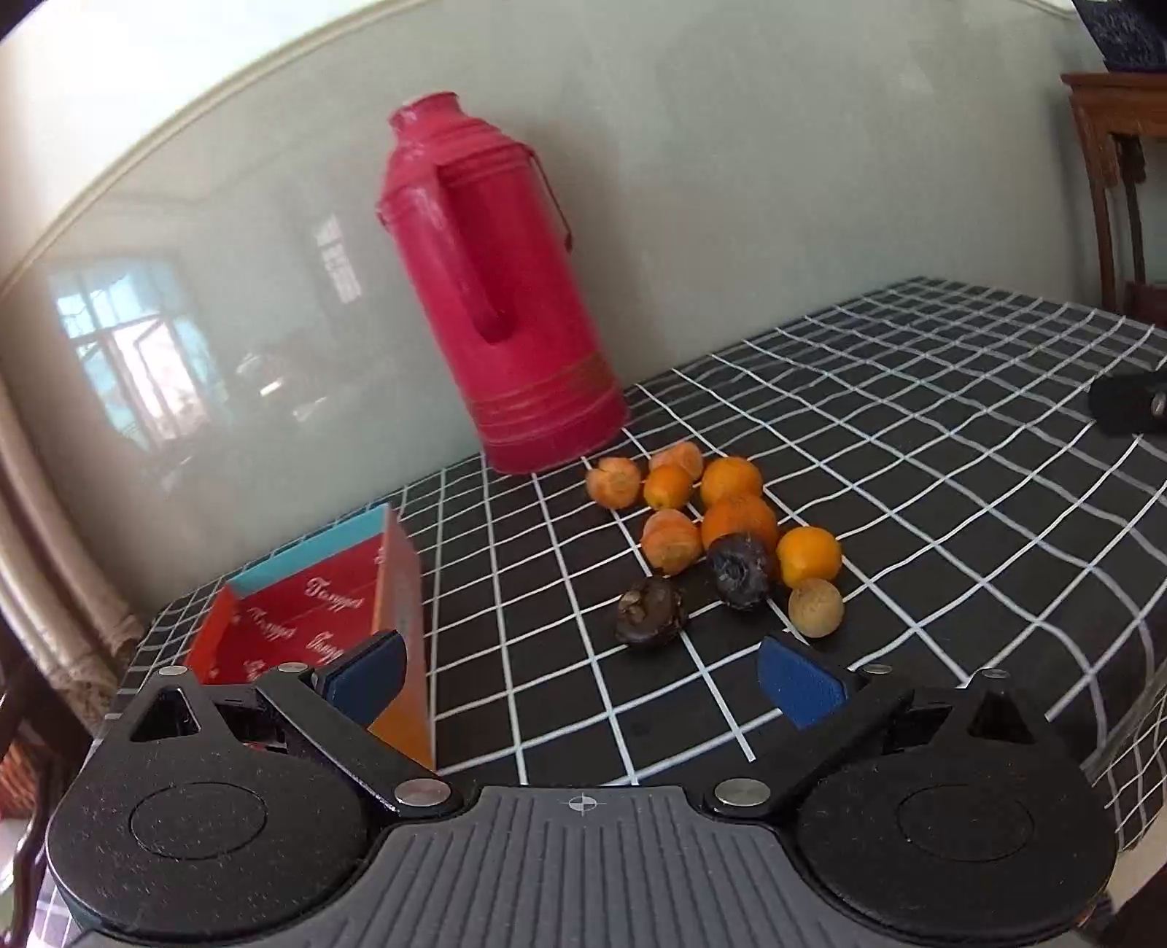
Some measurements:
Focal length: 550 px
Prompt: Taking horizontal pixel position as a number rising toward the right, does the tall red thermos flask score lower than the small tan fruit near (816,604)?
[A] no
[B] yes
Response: B

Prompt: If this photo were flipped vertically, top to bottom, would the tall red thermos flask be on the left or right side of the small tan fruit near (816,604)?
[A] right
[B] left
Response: B

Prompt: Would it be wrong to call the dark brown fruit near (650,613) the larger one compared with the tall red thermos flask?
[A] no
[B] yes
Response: B

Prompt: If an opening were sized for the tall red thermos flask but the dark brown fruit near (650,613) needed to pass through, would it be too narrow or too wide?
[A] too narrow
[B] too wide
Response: B

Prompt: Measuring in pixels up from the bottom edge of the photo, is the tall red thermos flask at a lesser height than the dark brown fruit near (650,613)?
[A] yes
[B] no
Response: B

